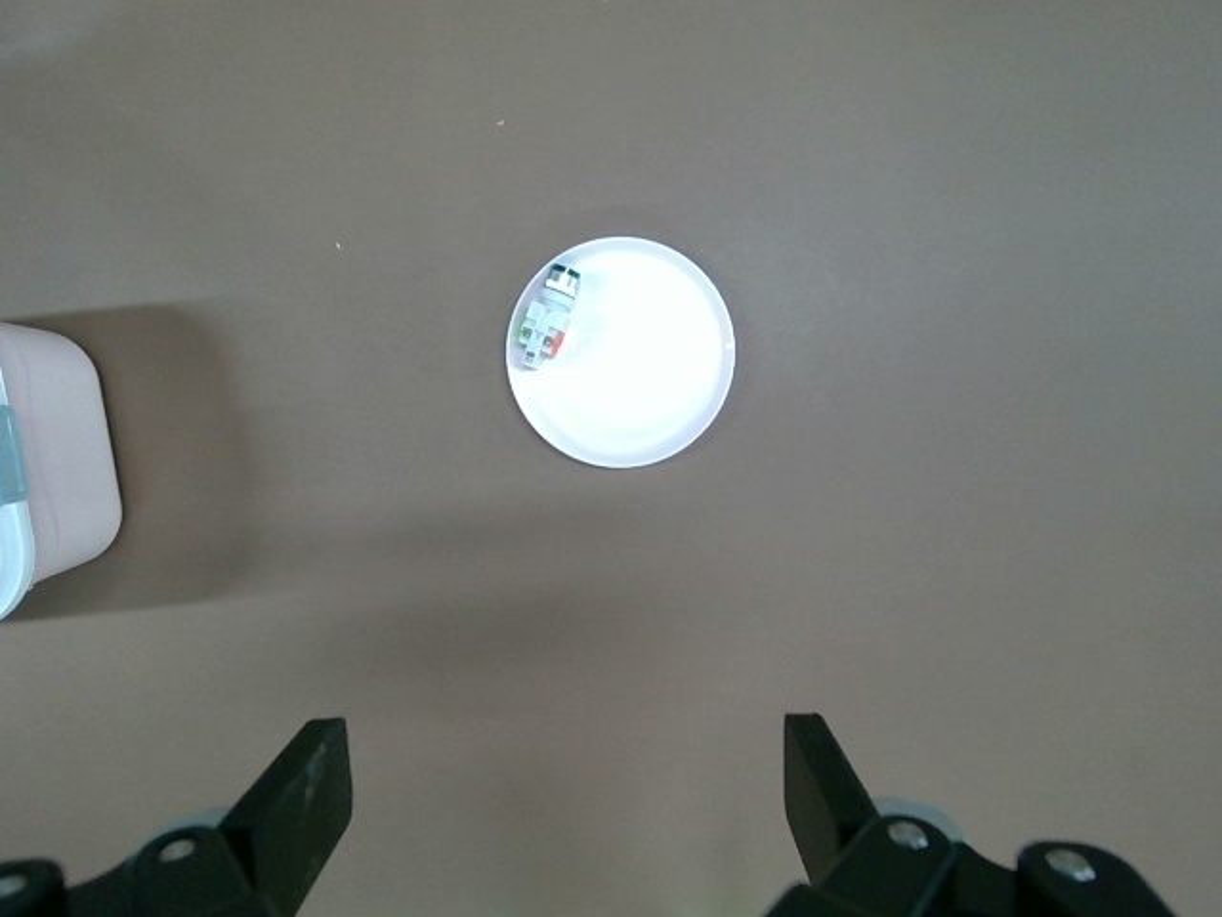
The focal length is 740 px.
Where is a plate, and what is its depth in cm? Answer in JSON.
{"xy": [638, 377], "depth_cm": 61.1}
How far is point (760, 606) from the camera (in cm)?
62.9
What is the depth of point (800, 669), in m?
0.63
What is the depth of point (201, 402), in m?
0.62
